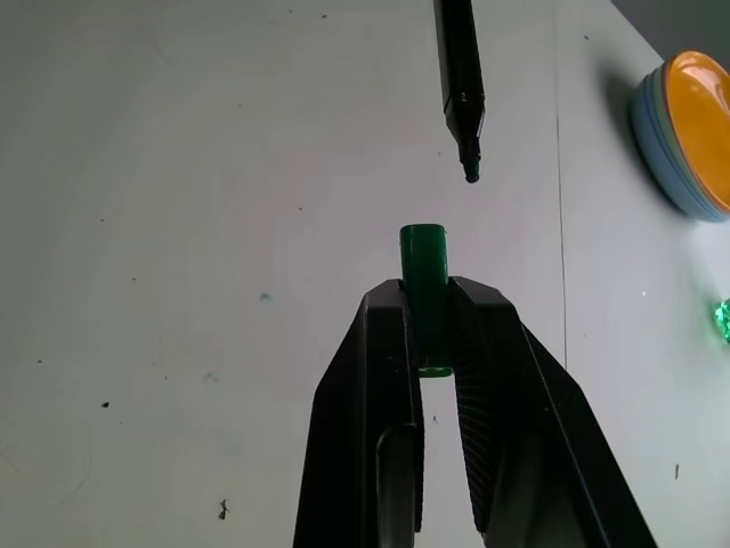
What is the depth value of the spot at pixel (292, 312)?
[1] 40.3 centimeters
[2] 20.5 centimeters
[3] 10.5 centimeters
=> 2
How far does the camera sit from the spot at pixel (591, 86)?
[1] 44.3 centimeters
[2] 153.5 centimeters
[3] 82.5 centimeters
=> 1
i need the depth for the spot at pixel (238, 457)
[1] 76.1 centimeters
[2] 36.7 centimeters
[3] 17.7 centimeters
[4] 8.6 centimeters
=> 3
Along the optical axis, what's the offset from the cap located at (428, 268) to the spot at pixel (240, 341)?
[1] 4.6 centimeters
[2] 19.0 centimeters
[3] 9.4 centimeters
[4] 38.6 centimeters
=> 3
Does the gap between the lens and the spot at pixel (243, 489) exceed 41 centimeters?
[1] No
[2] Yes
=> 1
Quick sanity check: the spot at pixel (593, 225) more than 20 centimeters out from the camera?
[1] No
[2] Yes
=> 2
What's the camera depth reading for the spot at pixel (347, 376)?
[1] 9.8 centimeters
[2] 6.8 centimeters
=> 2
